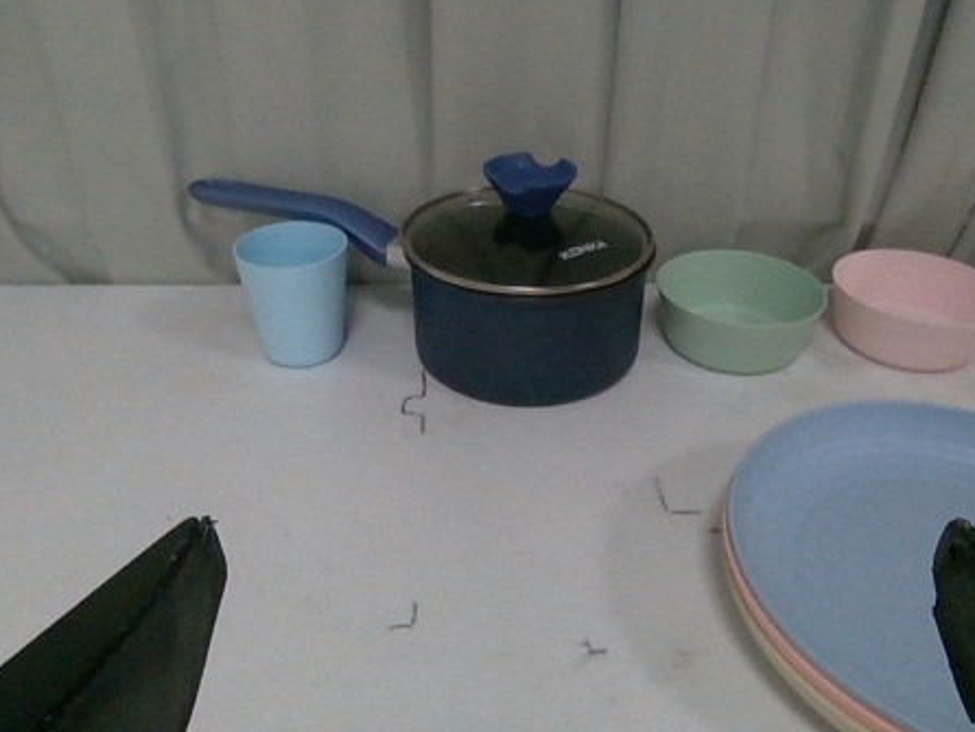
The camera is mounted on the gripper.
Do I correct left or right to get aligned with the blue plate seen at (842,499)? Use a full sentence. With respect to the fingers, the blue plate seen at (842,499) is located on the right.
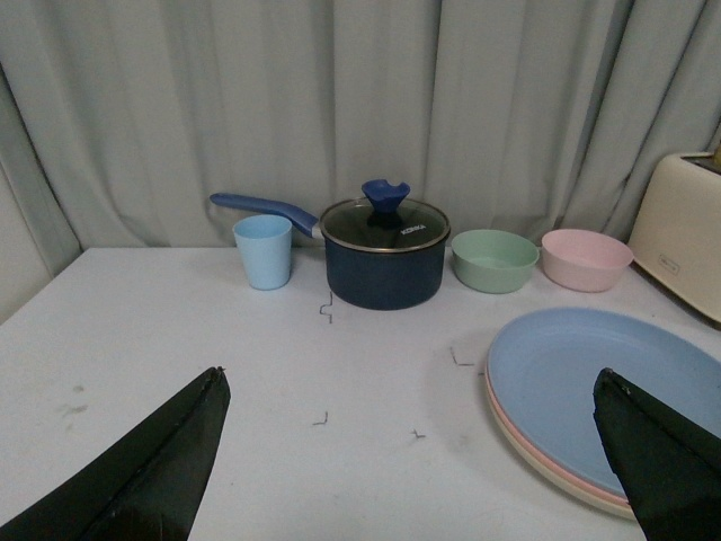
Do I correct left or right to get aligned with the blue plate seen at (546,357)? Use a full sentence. With respect to the fingers, the blue plate seen at (546,357) is located on the right.
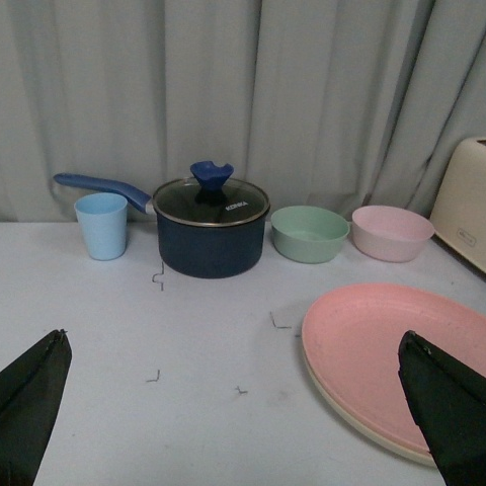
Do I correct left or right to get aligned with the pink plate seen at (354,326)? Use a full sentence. With respect to the fingers, the pink plate seen at (354,326) is located on the right.
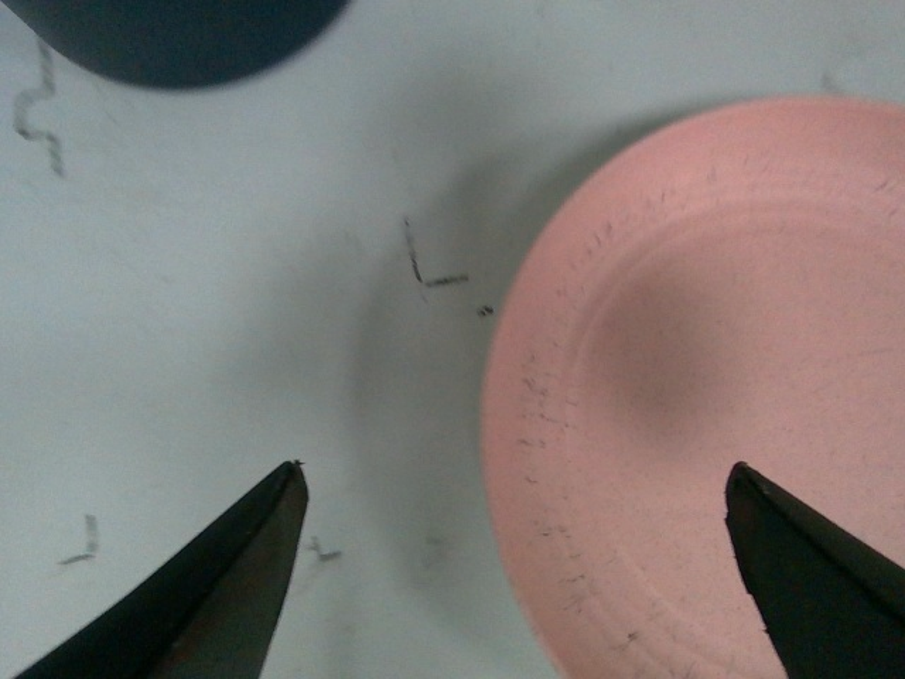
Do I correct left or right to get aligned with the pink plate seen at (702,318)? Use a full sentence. With respect to the fingers, the pink plate seen at (702,318) is located on the right.
